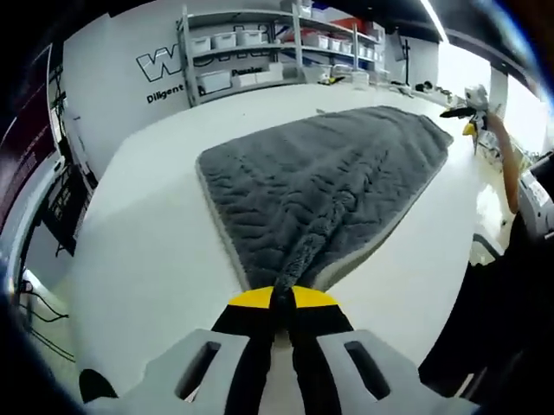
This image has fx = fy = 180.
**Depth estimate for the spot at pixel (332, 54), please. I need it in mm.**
About 2837 mm.

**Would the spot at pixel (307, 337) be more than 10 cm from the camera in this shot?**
Nope.

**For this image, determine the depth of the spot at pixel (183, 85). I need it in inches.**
About 73 in.

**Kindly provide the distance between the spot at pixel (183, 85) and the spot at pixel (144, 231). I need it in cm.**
About 266 cm.

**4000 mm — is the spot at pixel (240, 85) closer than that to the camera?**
Yep.

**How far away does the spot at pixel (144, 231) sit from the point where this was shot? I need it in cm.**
About 18 cm.

